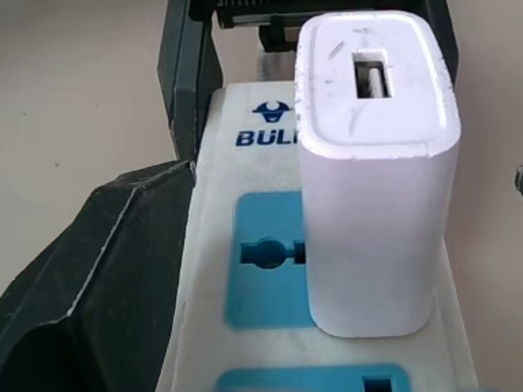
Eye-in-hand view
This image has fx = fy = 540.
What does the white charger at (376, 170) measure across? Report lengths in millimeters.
26
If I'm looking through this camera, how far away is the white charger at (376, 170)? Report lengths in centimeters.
9
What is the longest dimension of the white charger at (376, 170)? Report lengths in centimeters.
6
